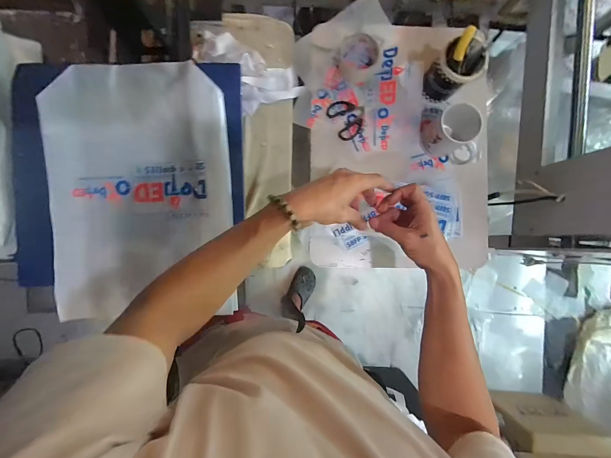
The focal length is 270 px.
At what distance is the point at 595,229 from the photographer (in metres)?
0.521

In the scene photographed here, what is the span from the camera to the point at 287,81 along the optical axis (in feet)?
1.967

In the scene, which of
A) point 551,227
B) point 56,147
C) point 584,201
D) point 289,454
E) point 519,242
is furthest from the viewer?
point 519,242

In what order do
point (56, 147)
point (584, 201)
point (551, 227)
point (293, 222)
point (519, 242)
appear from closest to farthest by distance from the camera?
point (293, 222) < point (56, 147) < point (584, 201) < point (551, 227) < point (519, 242)

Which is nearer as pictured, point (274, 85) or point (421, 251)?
point (421, 251)

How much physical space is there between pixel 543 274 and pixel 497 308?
259 millimetres

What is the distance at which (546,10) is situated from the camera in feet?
2.257

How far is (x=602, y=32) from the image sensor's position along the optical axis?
0.950 meters

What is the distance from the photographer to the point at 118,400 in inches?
8.00

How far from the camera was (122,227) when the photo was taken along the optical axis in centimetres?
45.4

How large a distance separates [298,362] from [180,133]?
1.313ft

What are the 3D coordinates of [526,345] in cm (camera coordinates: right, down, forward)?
(117.7, 62.2, 145.0)

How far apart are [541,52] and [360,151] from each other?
56.1cm

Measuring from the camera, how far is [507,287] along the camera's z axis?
1.349 m

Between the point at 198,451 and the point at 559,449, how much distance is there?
163.1 cm

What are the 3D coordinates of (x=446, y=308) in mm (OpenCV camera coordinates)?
(195, 109, 376)

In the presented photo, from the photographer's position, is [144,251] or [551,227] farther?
[551,227]

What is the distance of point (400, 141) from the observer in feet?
1.942

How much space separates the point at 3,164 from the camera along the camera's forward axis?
47.2cm

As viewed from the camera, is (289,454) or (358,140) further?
(358,140)

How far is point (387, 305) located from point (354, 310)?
0.158m

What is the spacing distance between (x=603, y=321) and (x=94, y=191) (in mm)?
2090

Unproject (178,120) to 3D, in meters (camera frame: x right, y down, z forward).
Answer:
(-0.209, -0.178, 0.447)
